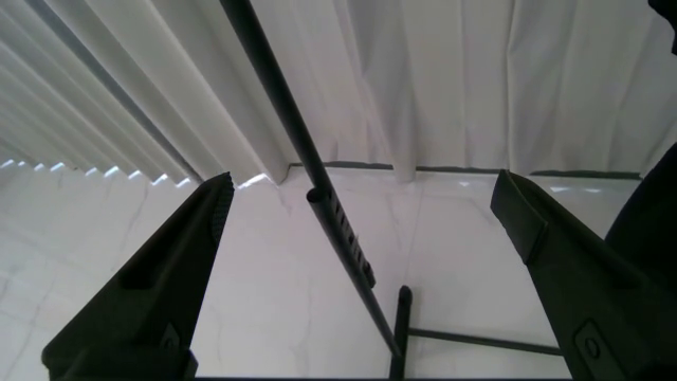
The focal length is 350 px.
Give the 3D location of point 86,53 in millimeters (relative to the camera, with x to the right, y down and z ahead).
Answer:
(-883, -488, 1195)

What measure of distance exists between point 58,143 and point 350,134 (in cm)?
162.4

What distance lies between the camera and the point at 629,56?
0.869 m

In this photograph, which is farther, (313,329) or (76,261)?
(76,261)

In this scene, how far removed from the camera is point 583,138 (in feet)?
3.486

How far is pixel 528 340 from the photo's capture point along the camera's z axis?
90.3 cm

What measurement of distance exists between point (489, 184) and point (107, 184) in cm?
191.7

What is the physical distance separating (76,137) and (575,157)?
217.5 cm

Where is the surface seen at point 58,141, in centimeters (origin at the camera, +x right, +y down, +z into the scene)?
(-148.7, -27.0, 181.2)

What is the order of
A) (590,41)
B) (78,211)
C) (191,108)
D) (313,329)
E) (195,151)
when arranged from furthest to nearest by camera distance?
1. (78,211)
2. (195,151)
3. (191,108)
4. (313,329)
5. (590,41)

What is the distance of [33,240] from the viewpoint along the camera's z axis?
5.755 ft

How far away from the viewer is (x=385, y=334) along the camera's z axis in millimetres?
777

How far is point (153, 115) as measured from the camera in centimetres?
129.4

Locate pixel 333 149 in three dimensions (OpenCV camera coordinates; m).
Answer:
(-0.011, -0.176, 1.443)

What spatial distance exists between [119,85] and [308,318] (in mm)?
1098

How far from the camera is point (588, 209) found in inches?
42.40

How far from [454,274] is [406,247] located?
0.587ft

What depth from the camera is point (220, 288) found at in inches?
49.64

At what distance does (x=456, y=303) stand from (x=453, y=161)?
0.526 metres

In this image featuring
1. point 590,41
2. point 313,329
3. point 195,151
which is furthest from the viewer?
point 195,151

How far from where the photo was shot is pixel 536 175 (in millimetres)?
1193

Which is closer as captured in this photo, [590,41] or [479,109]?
[590,41]

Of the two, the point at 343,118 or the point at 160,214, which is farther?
the point at 160,214
